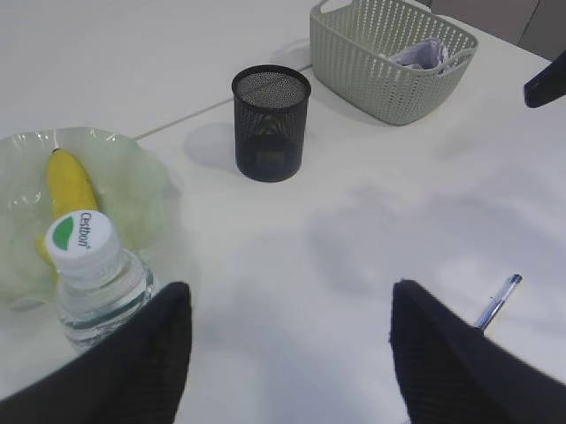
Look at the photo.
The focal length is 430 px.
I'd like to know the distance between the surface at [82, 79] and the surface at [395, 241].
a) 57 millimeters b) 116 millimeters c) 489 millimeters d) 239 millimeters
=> c
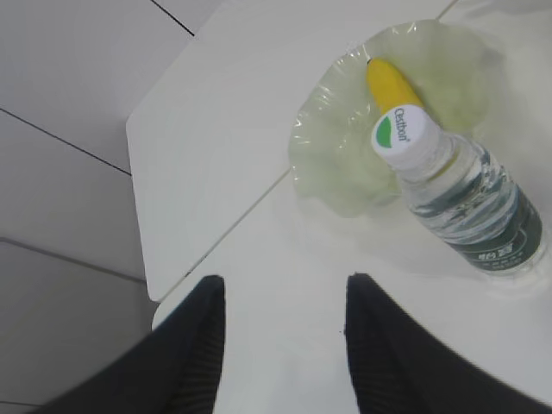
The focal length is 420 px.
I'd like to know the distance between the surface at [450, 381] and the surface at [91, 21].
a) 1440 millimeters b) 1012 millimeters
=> b
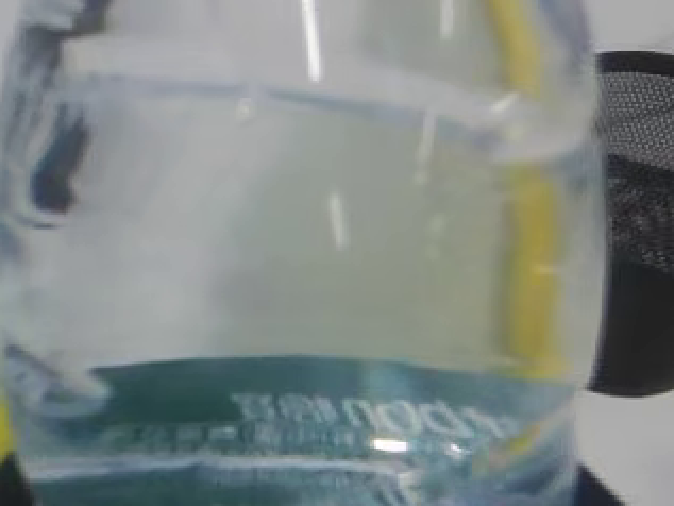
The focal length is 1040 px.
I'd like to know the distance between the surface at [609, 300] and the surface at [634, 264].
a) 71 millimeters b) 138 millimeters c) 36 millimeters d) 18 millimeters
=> d
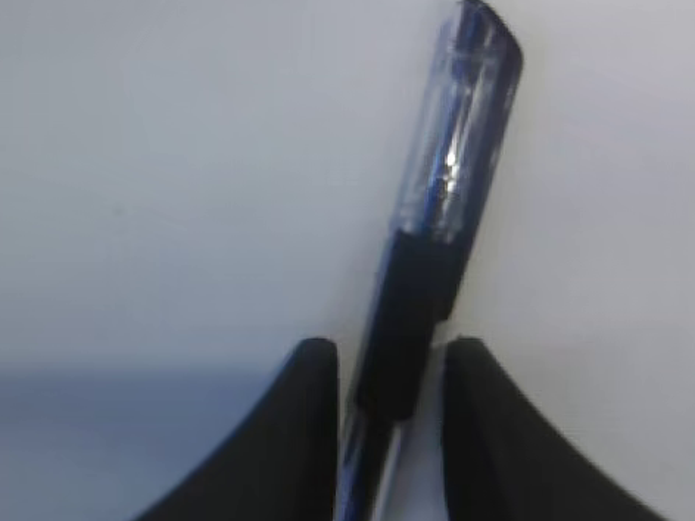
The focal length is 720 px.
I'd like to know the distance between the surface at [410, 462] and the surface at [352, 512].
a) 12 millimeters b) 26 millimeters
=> a
